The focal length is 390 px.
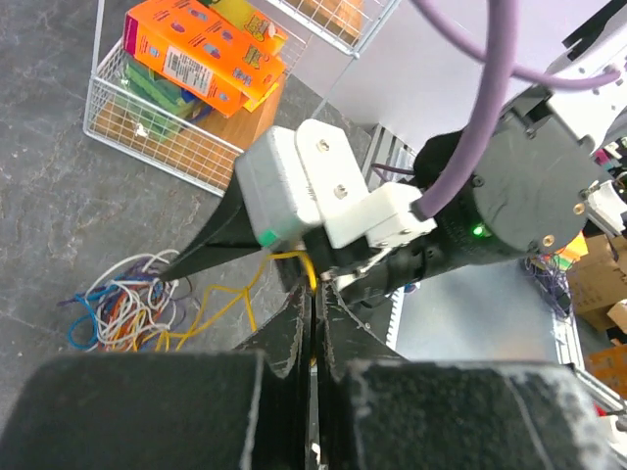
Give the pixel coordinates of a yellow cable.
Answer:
(230, 299)

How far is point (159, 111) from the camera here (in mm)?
378

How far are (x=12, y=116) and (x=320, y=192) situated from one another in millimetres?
406

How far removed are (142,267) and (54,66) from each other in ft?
0.86

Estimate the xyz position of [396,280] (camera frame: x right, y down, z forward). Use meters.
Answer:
(0.044, 0.026, 0.222)

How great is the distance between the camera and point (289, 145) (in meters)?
0.14

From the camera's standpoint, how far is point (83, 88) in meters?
0.44

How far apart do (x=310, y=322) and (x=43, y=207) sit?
0.36 m

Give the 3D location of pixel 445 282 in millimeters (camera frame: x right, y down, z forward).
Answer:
(208, 77, 634)

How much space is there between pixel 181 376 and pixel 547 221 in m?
0.16

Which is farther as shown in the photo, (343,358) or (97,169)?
(97,169)

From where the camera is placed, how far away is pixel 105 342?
0.32 m

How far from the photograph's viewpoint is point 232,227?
22.3cm

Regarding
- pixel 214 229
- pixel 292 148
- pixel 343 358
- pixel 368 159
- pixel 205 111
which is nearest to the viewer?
pixel 343 358

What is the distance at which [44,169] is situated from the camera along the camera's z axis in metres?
0.37

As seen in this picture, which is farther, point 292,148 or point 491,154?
point 491,154

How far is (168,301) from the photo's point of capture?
37.1cm

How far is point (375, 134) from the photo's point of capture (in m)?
0.74
